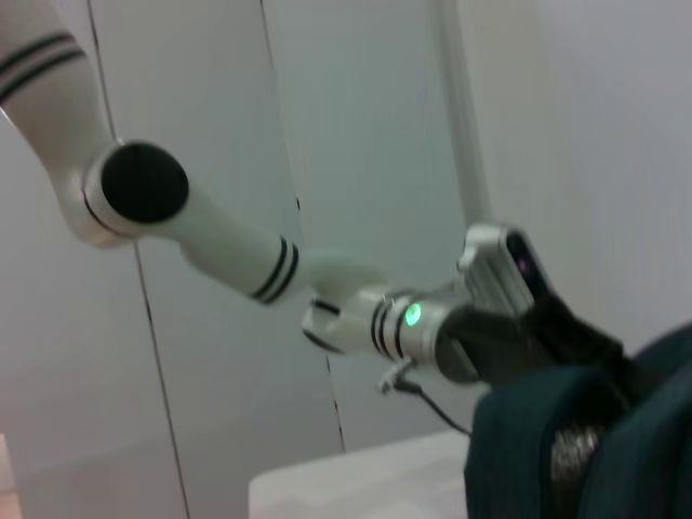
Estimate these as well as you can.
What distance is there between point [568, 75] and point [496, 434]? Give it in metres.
0.86

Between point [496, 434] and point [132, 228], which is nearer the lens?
point [496, 434]

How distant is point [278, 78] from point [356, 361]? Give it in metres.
0.70

